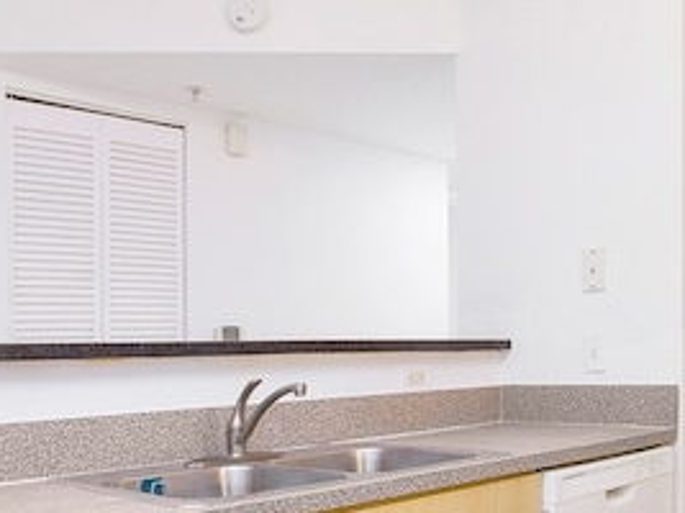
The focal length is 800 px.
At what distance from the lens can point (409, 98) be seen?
149 inches

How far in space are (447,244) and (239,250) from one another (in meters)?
1.75

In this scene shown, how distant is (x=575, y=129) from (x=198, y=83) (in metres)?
1.73

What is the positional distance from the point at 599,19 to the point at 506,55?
1.18 feet

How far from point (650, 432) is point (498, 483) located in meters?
0.67

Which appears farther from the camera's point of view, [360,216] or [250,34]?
[360,216]

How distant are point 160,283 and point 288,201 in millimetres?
915

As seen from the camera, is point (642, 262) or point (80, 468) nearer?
point (80, 468)

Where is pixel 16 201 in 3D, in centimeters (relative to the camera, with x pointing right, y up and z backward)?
(-128, 20, -330)

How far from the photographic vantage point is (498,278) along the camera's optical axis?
2619mm

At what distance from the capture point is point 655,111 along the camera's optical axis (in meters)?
2.24

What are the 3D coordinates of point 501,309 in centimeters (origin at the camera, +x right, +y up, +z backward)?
(53, -18, -259)

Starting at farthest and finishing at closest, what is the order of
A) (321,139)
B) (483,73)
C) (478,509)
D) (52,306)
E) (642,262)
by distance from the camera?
(321,139) > (52,306) > (483,73) > (642,262) > (478,509)

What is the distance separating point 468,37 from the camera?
2859 mm

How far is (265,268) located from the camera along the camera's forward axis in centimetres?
419

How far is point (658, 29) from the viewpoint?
2.27 metres

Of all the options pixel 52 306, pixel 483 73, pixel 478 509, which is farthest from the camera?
pixel 52 306

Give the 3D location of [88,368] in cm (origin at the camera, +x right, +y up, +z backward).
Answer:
(-51, -23, -163)

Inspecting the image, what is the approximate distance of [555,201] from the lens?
2472 mm

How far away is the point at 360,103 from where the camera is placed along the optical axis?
12.7 ft

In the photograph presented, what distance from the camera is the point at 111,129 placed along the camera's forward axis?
3.68 meters

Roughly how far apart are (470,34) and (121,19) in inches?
48.7

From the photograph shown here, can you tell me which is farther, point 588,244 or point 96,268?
point 96,268
